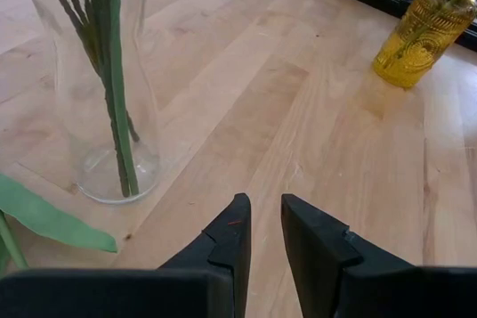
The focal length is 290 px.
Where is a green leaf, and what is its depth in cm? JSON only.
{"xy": [48, 221], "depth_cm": 15.0}
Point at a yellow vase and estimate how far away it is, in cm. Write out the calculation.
Location: (437, 19)
Edges: (403, 15), (443, 51)
Apparent size = sqrt((443 - 403)^2 + (51 - 15)^2) = 54 px
Real size: about 6.2 cm
Depth = focal length * real size / apparent size = 290 * 6.2 / 54 = 33.3 cm
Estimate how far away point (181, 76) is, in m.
0.27
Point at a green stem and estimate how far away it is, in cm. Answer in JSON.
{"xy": [10, 242], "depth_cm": 14.7}
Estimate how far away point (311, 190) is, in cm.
22.6
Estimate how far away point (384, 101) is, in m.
0.33
